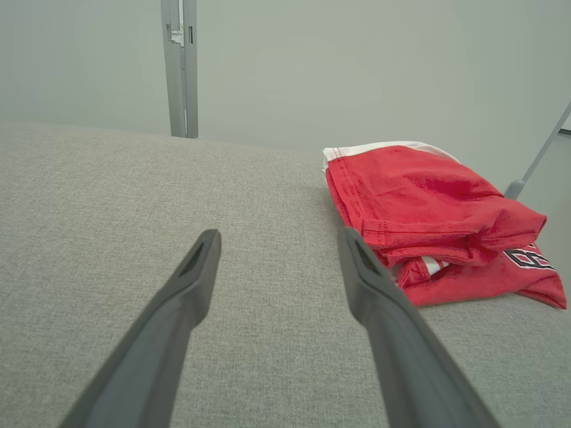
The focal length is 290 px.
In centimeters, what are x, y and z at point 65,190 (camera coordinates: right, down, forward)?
(-22.4, -2.4, 28.6)

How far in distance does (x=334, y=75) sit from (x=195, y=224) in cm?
58.9

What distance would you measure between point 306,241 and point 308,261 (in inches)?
1.02

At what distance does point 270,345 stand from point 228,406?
44 mm

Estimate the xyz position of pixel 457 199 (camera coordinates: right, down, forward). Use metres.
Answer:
(0.168, -0.014, 0.296)

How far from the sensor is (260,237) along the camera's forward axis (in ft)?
0.905

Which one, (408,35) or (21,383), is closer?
(21,383)

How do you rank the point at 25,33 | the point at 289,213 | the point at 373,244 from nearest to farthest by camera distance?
the point at 373,244, the point at 289,213, the point at 25,33

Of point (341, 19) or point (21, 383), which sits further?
point (341, 19)

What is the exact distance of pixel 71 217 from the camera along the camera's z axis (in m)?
0.255

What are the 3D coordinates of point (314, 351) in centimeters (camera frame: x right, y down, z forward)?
(2.0, 9.2, 20.0)

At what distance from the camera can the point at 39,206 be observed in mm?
261

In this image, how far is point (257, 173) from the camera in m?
0.379

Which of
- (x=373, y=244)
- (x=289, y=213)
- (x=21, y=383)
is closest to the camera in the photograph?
(x=21, y=383)

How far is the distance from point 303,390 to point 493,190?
26.0 cm

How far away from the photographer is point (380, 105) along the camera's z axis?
2.454 ft

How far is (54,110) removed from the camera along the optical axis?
2.384ft

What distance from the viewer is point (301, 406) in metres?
0.173

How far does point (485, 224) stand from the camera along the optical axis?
0.234m

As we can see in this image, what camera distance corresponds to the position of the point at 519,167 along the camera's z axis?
0.830 metres

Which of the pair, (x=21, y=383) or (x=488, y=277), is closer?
(x=21, y=383)

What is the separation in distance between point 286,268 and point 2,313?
8.01 inches

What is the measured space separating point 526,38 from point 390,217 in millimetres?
715
